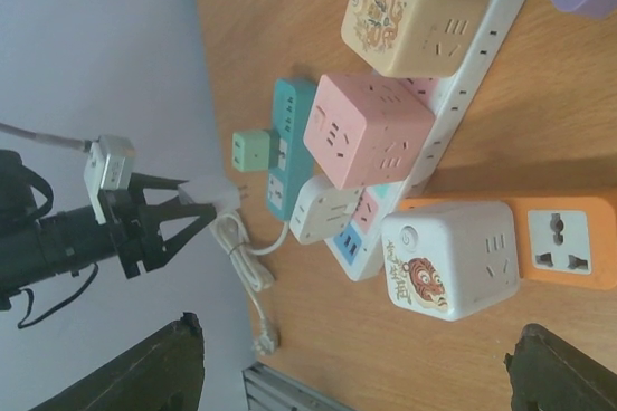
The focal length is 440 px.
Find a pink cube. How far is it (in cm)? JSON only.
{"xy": [369, 126], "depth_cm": 26.5}
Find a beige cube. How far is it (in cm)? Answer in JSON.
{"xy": [414, 15], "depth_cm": 22.3}
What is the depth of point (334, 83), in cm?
28.5
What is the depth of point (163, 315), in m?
0.700
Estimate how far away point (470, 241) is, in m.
0.227
